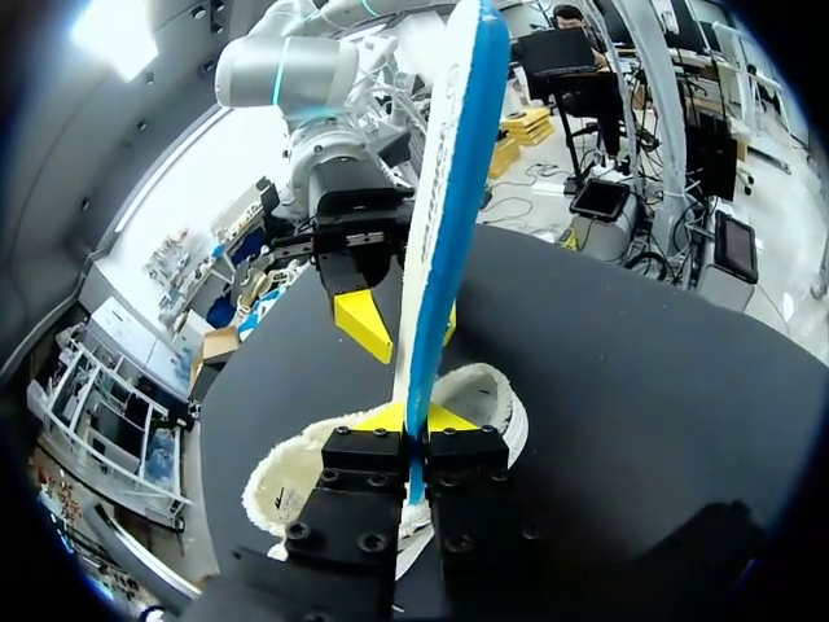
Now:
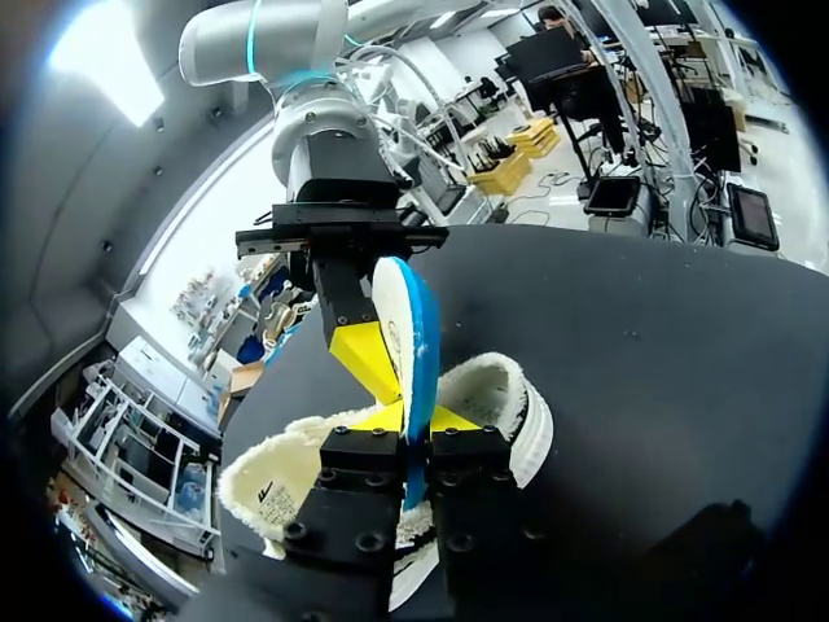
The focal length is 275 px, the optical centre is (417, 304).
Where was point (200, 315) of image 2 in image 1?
[172, 274]
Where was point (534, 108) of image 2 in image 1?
[532, 96]
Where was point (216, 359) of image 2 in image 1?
[187, 320]
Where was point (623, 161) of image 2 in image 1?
[616, 167]
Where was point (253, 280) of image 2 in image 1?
[227, 240]
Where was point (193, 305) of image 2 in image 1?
[166, 263]
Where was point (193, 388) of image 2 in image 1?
[162, 350]
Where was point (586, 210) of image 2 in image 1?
[571, 209]
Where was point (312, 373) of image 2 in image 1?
[297, 354]
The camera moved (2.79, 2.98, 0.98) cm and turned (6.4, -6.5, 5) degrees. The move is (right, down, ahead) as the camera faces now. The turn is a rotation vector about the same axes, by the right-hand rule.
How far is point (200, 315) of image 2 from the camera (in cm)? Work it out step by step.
In image 1: (172, 274)
Lens distortion: too large to triangulate
Depth ≈ 361.3 cm
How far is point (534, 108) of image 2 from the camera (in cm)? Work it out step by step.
In image 1: (532, 96)
Lens distortion: too large to triangulate
Depth ≈ 241.3 cm
